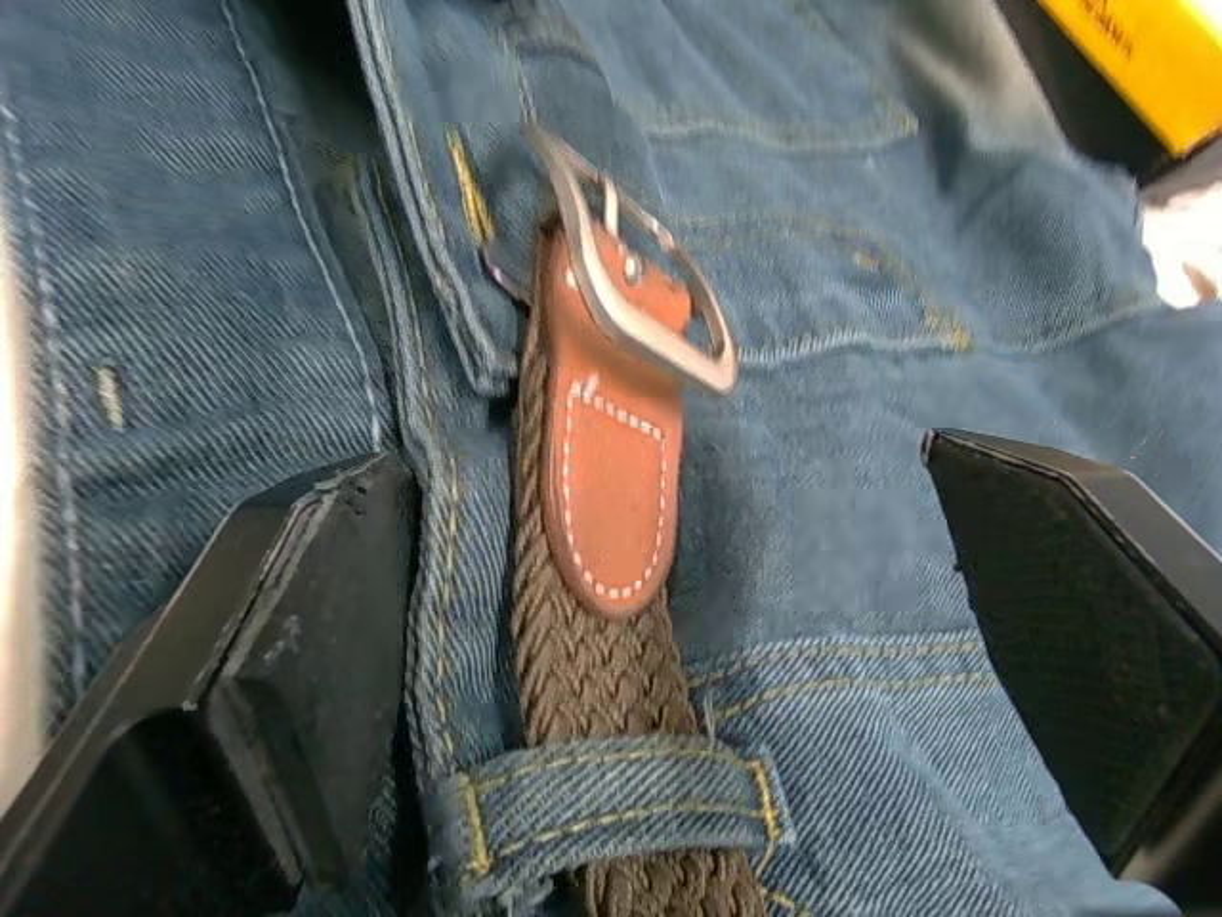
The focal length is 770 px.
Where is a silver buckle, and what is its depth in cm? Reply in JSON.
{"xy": [634, 329], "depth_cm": 10.8}
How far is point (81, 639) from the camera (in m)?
0.077
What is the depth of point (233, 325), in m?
0.102
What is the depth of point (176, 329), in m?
0.098
